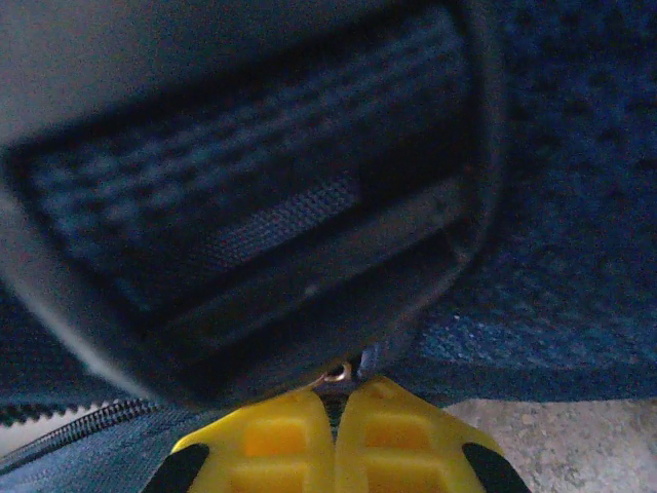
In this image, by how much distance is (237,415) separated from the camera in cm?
7.3

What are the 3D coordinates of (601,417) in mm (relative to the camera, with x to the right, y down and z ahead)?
(96, 61, 141)

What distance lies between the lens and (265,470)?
5.9 cm

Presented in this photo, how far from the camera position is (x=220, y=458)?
0.198 feet

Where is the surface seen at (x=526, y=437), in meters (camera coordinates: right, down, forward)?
(0.072, 0.070, 0.146)

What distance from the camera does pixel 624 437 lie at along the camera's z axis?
0.14m

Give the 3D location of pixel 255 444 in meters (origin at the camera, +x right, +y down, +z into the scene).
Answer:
(-0.014, 0.036, 0.072)

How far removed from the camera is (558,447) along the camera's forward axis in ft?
0.46

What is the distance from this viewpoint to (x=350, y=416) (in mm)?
72

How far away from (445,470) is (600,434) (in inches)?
4.61

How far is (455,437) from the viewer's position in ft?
0.21

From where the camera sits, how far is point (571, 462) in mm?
137

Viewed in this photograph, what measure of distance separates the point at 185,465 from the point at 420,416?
40mm

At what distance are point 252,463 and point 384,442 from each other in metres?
0.03

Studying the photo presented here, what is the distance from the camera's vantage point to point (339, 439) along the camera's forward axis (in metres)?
0.07
